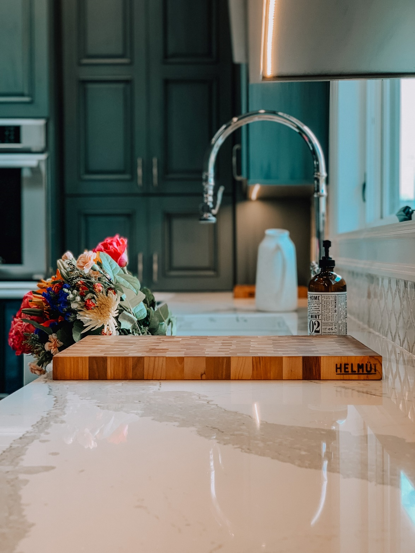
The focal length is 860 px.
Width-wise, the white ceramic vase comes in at 0.11 m.
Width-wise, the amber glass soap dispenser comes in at 0.06 m.
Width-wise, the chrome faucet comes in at 0.28 m.
